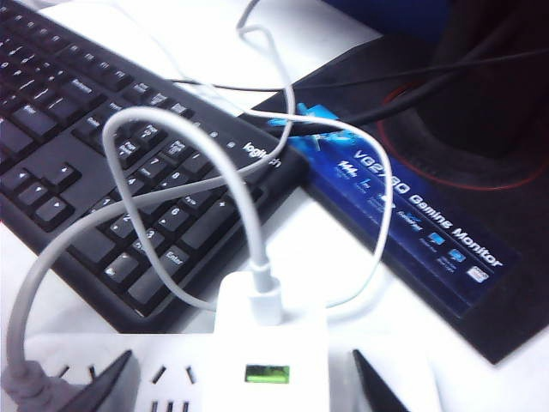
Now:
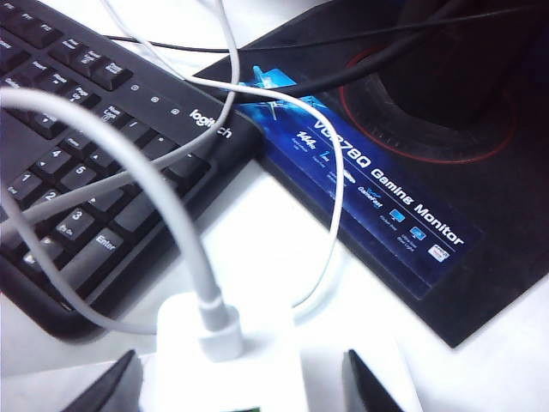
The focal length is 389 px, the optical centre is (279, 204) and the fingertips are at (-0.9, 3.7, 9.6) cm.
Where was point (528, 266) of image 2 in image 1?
out of view
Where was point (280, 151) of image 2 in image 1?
[324, 178]
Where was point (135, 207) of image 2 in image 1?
[199, 227]
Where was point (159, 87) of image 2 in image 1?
[218, 123]
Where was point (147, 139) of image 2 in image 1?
[208, 169]
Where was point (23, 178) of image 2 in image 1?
[104, 202]
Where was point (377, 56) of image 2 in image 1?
[414, 92]
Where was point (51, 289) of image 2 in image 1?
[127, 298]
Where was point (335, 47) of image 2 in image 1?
[373, 85]
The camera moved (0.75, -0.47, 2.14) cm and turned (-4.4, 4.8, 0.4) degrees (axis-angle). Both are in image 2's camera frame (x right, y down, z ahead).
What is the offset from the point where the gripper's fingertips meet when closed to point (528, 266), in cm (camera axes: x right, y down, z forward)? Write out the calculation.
In image 1: out of view, so can't triangulate
Depth ≈ 19.8 cm
Right of the camera = (x − centre x) × depth ÷ focal length = (528 − 279) × 19.8 ÷ 389 = 12.7 cm
Down from the camera = (y − centre y) × depth ÷ focal length = (266 − 204) × 19.8 ÷ 389 = 3.2 cm
From the fingertips = (right, down, depth) − fingertips = (12.7, 3.2, 19.8) − (-0.9, 3.7, 9.6) = (13.6, -0.5, 10.2) cm
Between the fingers? no
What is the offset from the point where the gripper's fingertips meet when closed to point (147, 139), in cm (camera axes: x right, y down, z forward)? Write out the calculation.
In image 1: (208, 169)
Lens distortion: small
With the camera's turn undone = (208, 169) rotated by (4.4, -4.8, -0.4) degrees = (172, 138)
Shift in x = 172 − 147 = 25 px
Pixels from centre = 172 − 279 = -107 px
Depth = (focal length × move right − pixels from centre × move ahead) ÷ shift = (389 × 0.75 − (-107) × 2.14) ÷ 25 = (291.75 − (-228.98)) ÷ 25 = 520.73 ÷ 25 = 20.8 cm
Right of the camera = (x − centre x) × depth ÷ focal length = (147 − 279) × 20.8 ÷ 389 = -7.1 cm
Down from the camera = (y − centre y) × depth ÷ focal length = (139 − 204) × 20.8 ÷ 389 = -3.5 cm
From the fingertips = (right, down, depth) − fingertips = (-7.1, -3.5, 20.8) − (-0.9, 3.7, 9.6) = (-6.2, -7.2, 11.2) cm
Between the fingers? no
